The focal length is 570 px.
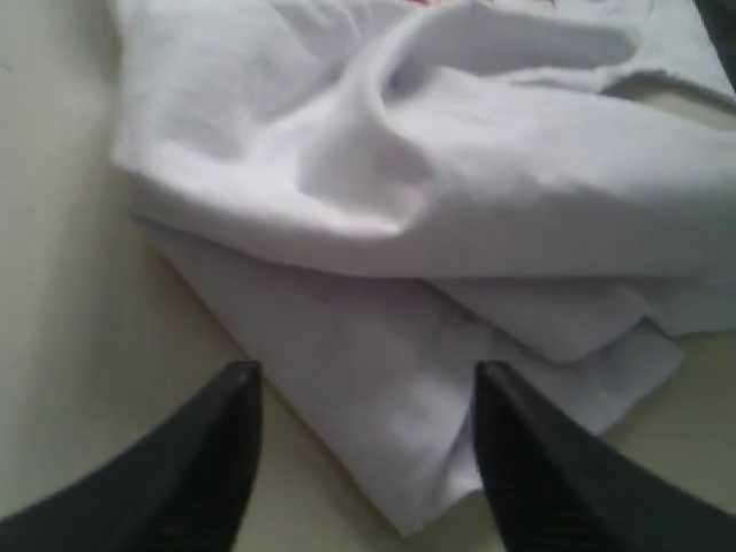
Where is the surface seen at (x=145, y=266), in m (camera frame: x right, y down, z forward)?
(-0.084, -0.004, 0.215)

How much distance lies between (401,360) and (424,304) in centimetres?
2.6

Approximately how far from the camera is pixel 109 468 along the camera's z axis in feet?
0.26

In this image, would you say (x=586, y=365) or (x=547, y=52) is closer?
(x=586, y=365)

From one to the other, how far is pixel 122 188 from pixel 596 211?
7.14 inches

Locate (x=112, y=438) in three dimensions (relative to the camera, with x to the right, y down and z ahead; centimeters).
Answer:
(-8.0, 5.1, 18.1)

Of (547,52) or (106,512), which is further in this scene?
(547,52)

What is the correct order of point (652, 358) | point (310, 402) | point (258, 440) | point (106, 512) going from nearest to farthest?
point (106, 512) < point (258, 440) < point (310, 402) < point (652, 358)

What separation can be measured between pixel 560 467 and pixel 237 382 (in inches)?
2.21

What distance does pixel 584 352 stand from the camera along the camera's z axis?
0.20m

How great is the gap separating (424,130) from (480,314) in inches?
2.67

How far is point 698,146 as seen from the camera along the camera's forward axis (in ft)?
0.66

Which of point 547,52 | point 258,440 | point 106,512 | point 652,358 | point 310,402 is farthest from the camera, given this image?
point 547,52

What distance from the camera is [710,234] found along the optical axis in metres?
0.20

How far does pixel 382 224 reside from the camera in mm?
179

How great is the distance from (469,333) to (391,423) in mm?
49

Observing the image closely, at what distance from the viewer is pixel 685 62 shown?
338 millimetres

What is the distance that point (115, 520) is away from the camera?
0.213ft

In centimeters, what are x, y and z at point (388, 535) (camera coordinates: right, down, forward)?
(0.6, 7.9, 17.9)

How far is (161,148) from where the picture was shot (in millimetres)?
184

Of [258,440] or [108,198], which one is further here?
[108,198]

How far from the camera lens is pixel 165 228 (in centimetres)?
20.1

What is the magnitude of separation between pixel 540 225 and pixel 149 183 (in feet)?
0.41
